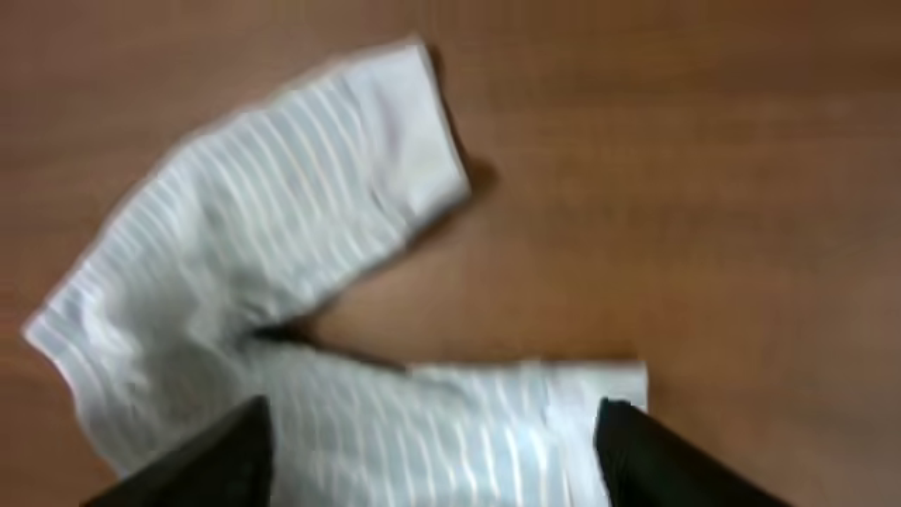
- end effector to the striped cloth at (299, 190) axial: 13 centimeters
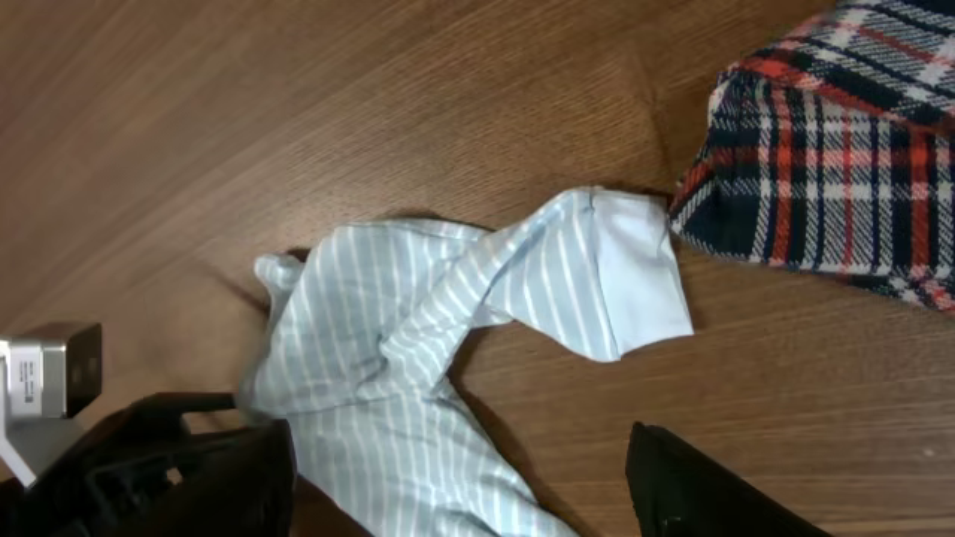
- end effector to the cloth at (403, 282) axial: 16 centimeters
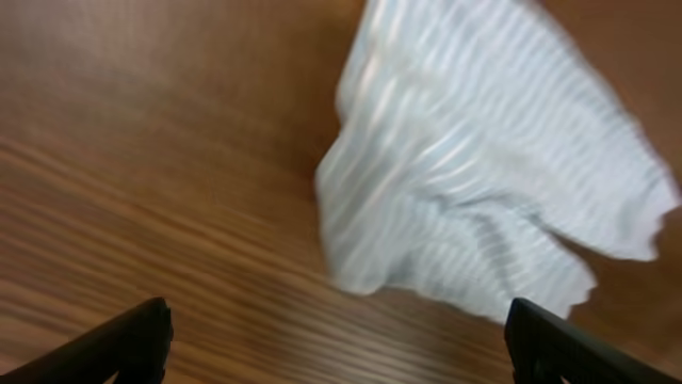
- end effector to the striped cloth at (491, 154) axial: 15 centimeters
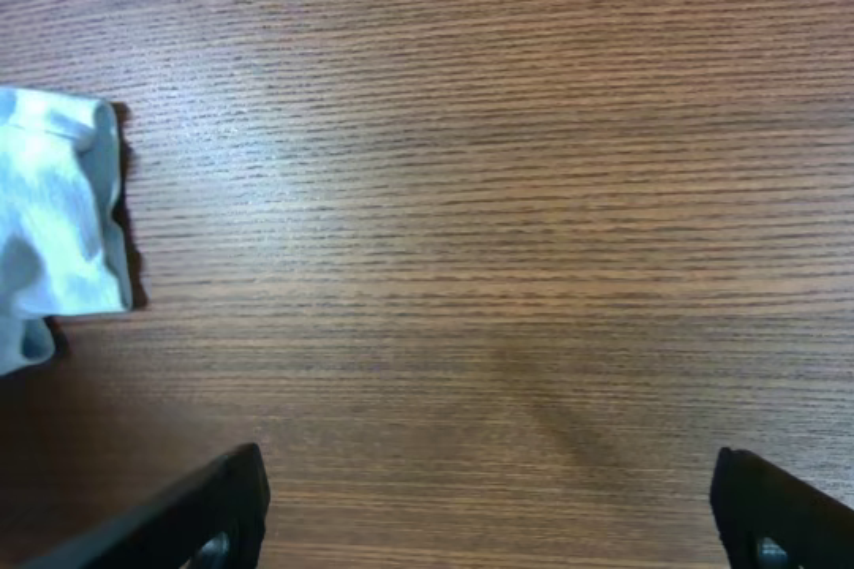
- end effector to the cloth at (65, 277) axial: 8 centimeters
